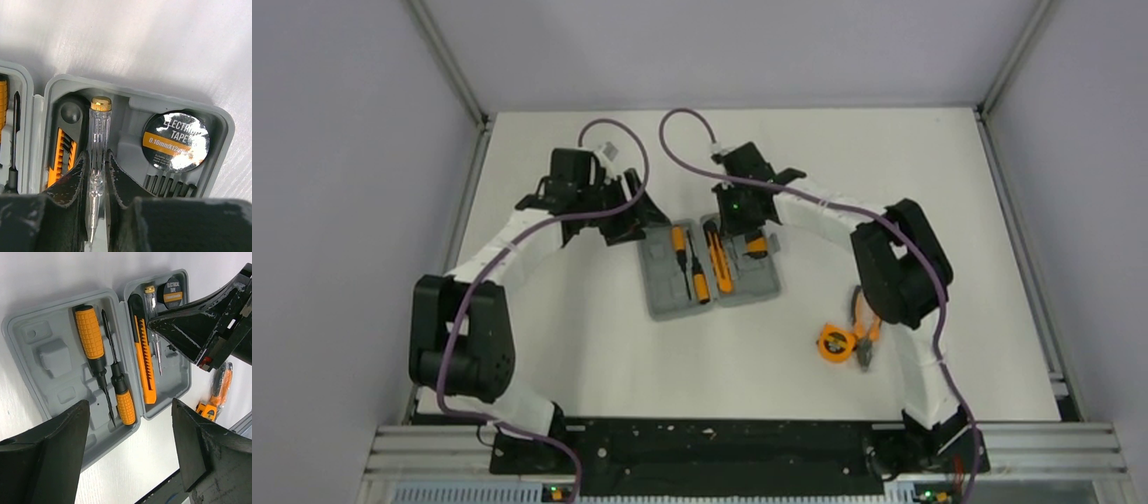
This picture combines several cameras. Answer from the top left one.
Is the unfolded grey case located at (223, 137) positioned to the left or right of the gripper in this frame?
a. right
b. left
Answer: a
